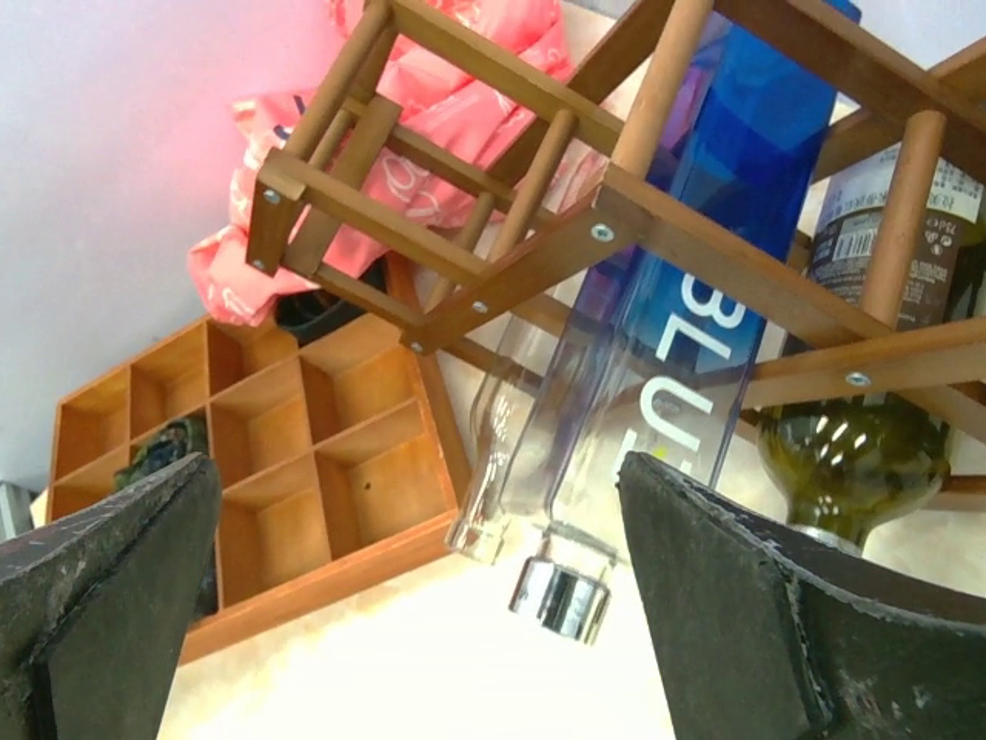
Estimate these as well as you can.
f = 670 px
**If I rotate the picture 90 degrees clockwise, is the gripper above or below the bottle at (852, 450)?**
Above.

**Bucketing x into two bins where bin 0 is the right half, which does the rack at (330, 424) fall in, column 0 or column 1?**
Column 1.

